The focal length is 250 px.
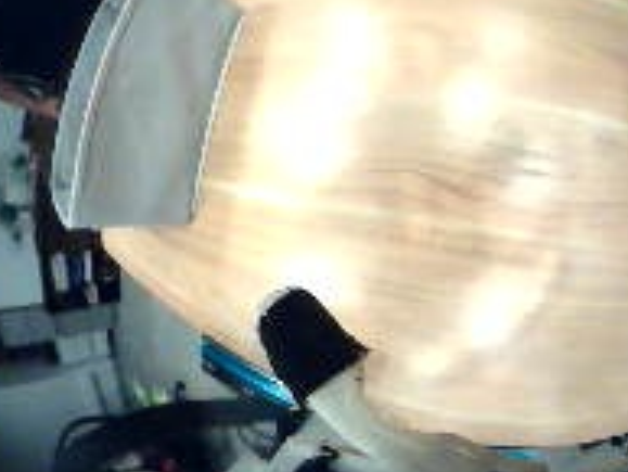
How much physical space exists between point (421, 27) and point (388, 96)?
8.0 cm

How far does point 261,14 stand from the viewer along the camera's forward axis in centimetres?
24.1

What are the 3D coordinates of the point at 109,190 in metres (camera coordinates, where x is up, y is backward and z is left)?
(0.037, -0.199, 0.208)

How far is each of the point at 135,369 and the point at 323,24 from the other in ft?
11.008

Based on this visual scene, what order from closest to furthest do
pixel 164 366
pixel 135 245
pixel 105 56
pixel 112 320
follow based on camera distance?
pixel 105 56 → pixel 135 245 → pixel 164 366 → pixel 112 320

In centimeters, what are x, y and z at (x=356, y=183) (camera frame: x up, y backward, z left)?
(4.6, -21.5, -3.8)

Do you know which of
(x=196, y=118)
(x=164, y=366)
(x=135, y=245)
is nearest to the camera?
(x=196, y=118)

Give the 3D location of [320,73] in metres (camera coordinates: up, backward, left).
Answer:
(0.166, -0.217, -0.007)

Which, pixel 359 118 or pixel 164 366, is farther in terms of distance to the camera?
pixel 164 366

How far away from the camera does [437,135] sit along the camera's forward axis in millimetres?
178

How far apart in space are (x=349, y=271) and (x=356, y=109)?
0.499 feet

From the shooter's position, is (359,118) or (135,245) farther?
(135,245)

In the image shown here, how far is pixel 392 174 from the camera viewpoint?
0.655 feet

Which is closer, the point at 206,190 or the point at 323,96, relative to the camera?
the point at 323,96

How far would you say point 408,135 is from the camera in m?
0.189

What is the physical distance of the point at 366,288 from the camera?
0.729 feet

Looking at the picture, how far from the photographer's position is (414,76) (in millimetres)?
177

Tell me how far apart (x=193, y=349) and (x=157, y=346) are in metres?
0.586

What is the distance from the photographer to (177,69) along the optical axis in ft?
0.693

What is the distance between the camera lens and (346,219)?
22.3 cm

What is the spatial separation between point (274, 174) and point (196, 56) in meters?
0.177

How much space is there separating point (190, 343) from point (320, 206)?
1.763 meters

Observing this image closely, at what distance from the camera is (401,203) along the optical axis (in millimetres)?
199
